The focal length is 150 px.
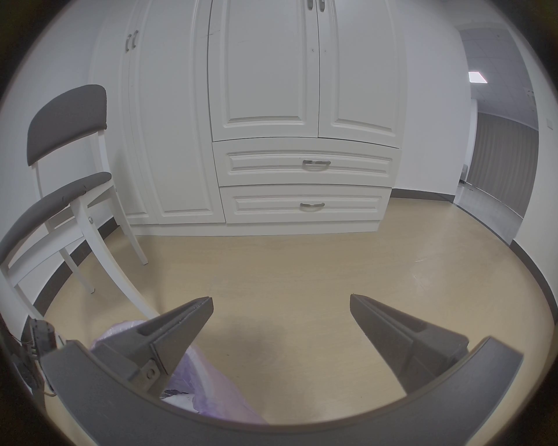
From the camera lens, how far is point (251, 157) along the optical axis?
538 mm

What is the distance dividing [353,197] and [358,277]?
347 millimetres

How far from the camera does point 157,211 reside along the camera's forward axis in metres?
0.648

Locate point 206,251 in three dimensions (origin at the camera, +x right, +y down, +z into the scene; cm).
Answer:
(-33.3, 13.0, 64.6)

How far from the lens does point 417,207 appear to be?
1039 millimetres

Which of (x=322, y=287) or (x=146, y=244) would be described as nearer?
(x=322, y=287)

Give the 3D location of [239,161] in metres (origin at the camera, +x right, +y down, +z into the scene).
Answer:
(-0.149, -0.237, 0.544)

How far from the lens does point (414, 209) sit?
3.329ft

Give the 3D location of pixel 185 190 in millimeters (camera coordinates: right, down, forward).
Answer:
(-416, -145, 602)

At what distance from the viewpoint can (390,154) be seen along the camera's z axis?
523mm

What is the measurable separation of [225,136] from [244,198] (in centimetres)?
26.1

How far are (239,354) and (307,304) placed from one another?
0.800ft

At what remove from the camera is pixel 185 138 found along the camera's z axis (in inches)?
19.14

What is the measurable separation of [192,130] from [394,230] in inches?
44.60

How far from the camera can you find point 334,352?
0.978 ft

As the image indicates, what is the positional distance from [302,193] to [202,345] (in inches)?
24.93

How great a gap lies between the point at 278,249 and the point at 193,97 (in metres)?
0.708

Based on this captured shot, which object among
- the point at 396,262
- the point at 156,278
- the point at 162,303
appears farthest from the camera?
the point at 396,262

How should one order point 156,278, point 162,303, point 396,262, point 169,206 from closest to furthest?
point 162,303 < point 156,278 < point 396,262 < point 169,206

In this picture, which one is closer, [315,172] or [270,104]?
[270,104]

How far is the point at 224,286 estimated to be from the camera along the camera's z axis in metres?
0.490

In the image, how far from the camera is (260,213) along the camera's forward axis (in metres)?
0.672

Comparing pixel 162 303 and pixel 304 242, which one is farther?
pixel 304 242
